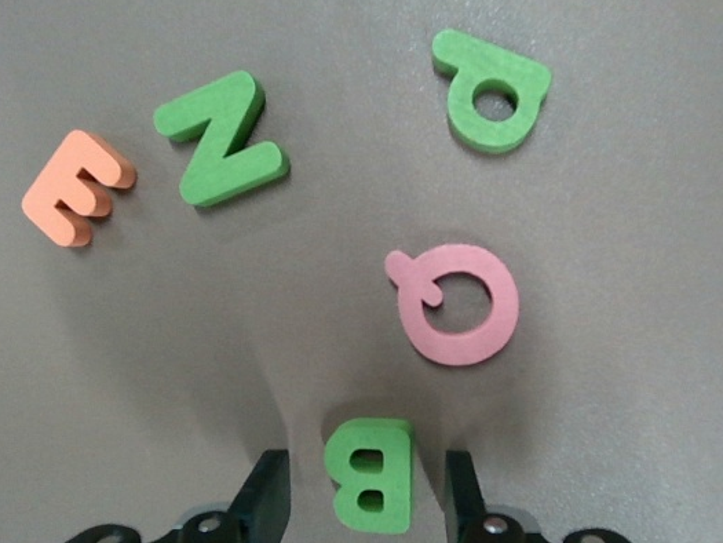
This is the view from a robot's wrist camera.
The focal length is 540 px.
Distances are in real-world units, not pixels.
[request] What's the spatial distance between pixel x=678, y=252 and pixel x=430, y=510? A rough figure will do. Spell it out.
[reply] Ten centimetres.
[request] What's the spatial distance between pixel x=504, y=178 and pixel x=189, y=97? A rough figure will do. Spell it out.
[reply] Nine centimetres.
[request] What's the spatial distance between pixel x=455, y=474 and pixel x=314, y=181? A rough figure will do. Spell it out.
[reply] Nine centimetres.
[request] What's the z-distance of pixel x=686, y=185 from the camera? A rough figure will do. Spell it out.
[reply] Fourteen centimetres.
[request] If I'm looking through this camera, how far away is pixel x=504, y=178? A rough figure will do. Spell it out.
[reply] Fifteen centimetres.
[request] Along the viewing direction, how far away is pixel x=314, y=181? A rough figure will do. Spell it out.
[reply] Sixteen centimetres.
